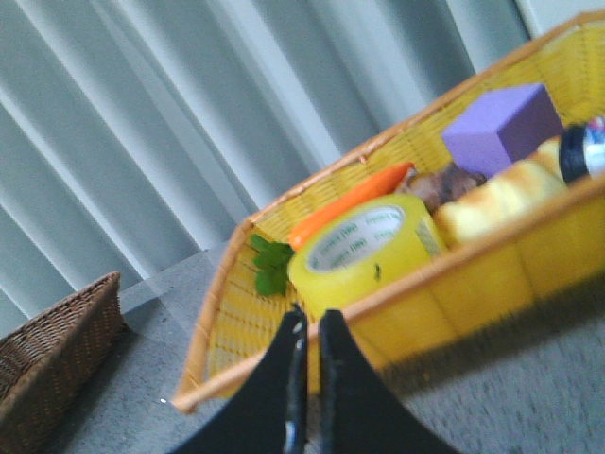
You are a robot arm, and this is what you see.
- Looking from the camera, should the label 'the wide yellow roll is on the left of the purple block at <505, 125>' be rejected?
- No
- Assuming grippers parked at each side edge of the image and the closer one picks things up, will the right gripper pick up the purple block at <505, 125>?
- Yes
